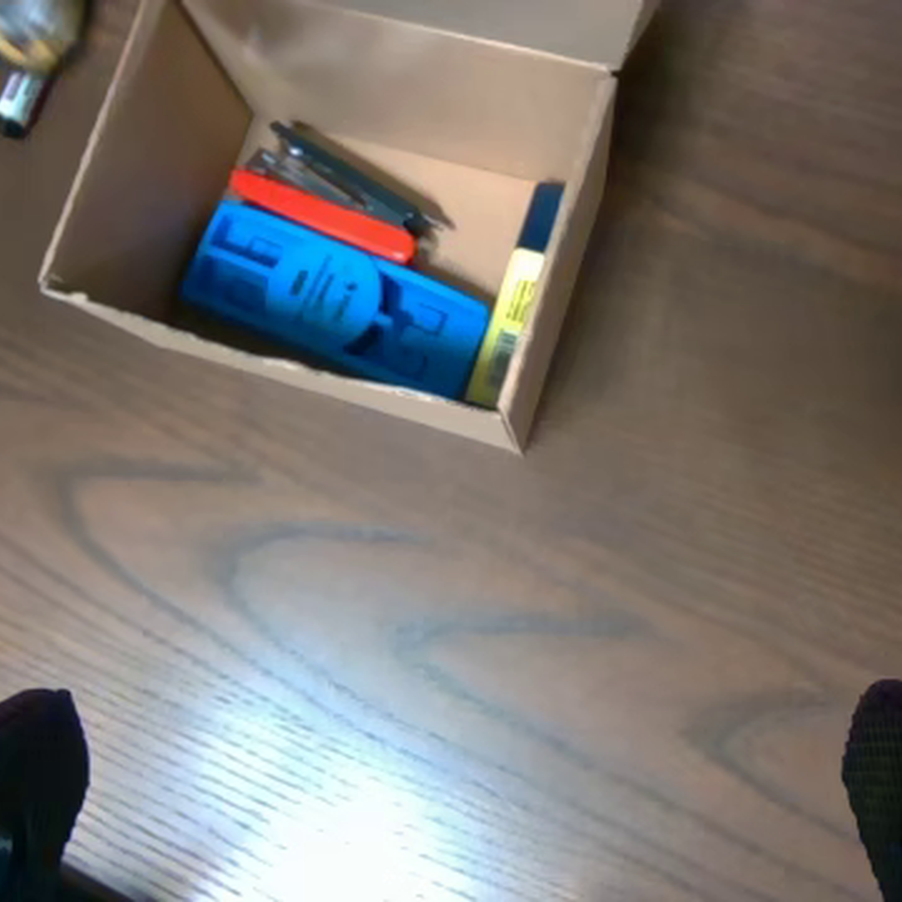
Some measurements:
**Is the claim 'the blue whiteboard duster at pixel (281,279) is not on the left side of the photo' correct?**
no

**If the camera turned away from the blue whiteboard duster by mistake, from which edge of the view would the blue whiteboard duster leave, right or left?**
left

